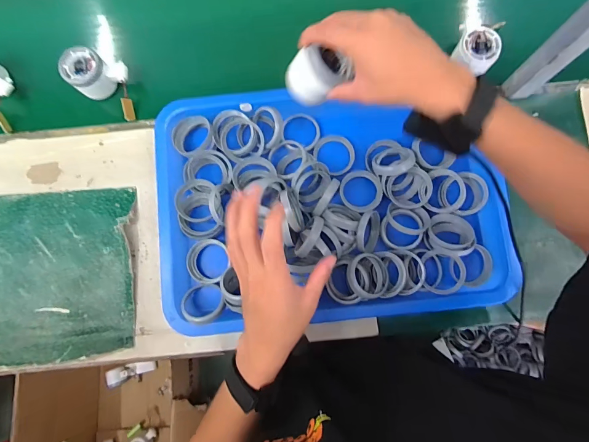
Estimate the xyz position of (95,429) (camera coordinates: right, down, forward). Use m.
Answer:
(-0.655, 0.689, 1.164)

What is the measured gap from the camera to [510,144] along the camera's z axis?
11.53 inches

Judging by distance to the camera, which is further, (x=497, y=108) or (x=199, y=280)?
(x=199, y=280)

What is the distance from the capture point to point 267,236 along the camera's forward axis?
293 millimetres

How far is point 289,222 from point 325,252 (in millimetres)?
59

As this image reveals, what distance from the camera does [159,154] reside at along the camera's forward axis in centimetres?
48.5

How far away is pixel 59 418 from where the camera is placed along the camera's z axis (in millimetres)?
1043

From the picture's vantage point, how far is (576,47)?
37.9 centimetres

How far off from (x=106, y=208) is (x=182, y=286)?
0.170 meters

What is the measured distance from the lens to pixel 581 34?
366 mm

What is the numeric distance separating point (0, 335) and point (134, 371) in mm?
775

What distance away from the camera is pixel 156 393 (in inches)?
46.54

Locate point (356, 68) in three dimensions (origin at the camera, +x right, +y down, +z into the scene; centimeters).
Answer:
(5.9, -14.5, 32.3)

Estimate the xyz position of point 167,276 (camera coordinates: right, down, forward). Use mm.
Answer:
(-167, 74, 464)

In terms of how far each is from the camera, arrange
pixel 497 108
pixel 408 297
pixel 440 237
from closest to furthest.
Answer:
pixel 497 108 → pixel 408 297 → pixel 440 237

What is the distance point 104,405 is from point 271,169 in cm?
113.4

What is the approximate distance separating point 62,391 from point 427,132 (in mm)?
1233

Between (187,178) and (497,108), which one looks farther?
(187,178)

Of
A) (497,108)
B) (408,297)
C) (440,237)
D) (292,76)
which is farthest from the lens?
(440,237)

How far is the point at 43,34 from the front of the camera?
38.69 inches

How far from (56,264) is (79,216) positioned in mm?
76

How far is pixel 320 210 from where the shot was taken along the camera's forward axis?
0.455 metres

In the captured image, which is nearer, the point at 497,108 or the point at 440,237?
the point at 497,108
